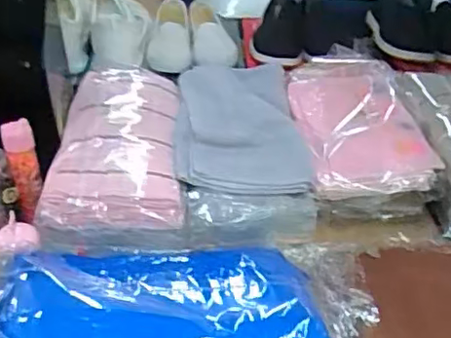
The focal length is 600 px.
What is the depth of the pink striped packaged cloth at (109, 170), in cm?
83.9
